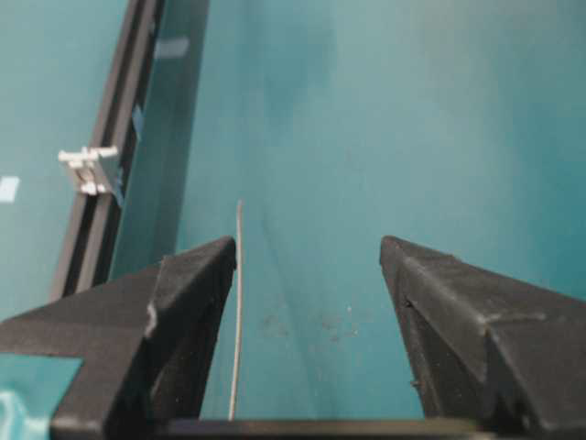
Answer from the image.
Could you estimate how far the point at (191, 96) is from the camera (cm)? It's roughly 41.7 centimetres from the lens.
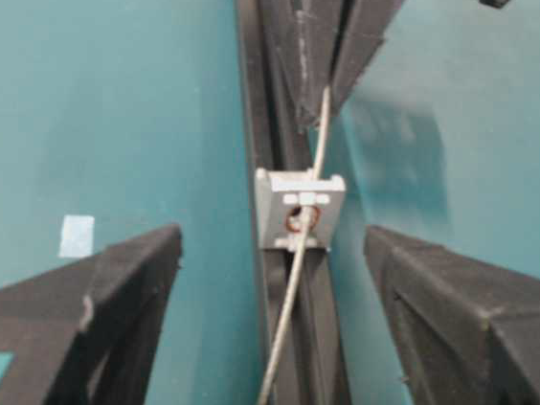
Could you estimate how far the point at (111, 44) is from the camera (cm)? It's roughly 29.9 centimetres from the lens.
